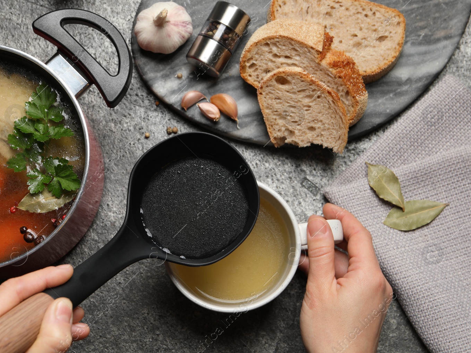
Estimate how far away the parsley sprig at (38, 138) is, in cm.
71.2
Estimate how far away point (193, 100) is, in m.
0.783
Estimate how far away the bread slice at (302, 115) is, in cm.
77.3
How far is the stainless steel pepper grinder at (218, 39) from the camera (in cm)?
77.4
